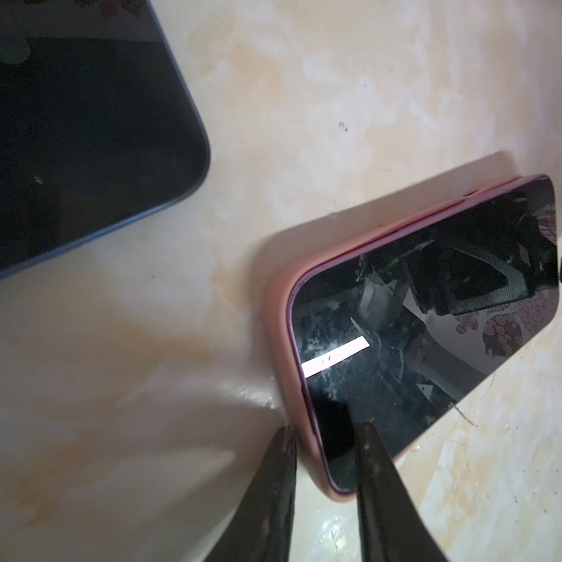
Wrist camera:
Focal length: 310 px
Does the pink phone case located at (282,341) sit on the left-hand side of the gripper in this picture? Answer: yes
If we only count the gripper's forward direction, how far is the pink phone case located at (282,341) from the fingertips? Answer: about 0.008 m
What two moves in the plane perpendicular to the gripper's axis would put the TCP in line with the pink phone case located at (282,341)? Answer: left by 0.010 m, up by 0.032 m
